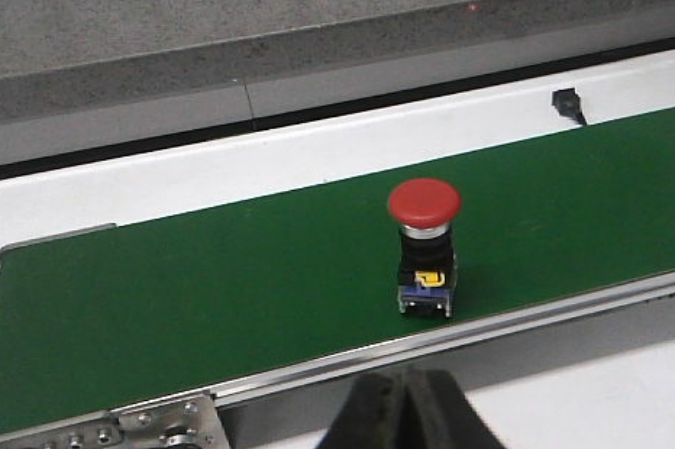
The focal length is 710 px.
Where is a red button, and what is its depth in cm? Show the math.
Pixel: (422, 202)
Edges: (388, 203), (461, 203)
Size in pixels = 461 - 388 = 73 px
Actual size: about 3.6 cm
Depth = focal length * actual size / size in pixels = 710 * 3.6 / 73 = 35.0 cm
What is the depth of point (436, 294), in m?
0.389
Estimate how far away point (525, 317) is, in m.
0.413
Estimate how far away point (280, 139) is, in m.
0.656
